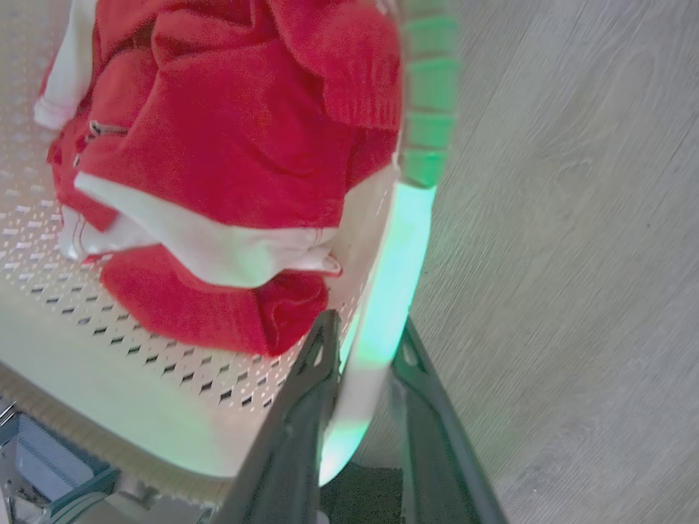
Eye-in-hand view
[request] how far apart the surface at x=274, y=251 and the surface at x=3, y=85
a) 7 inches
b) 14 inches
[reply] a
[request] At what distance from the camera does the surface at x=3, y=85 appear?
a) 7 inches
b) 2 inches
c) 4 inches
d) 15 inches
[reply] a
[request] Report the depth value at the surface at x=505, y=317.
a) 11 inches
b) 16 inches
c) 5 inches
d) 7 inches
[reply] b
[request] What is the distance between the camera and the surface at x=274, y=251?
a) 13 inches
b) 7 inches
c) 26 inches
d) 3 inches
[reply] b
[request] Estimate how far the surface at x=505, y=317 lies from the surface at x=569, y=159 in the physical scene.
a) 7 inches
b) 4 inches
[reply] a
[request] Of the surface at x=569, y=159 and the surface at x=1, y=140, which has the smaller depth?
a) the surface at x=569, y=159
b) the surface at x=1, y=140
[reply] b
[request] Could you estimate how far the surface at x=617, y=488 is from the camera?
a) 16 inches
b) 10 inches
[reply] a
[request] Camera distance of the surface at x=534, y=488?
a) 2 inches
b) 9 inches
c) 17 inches
d) 4 inches
[reply] c
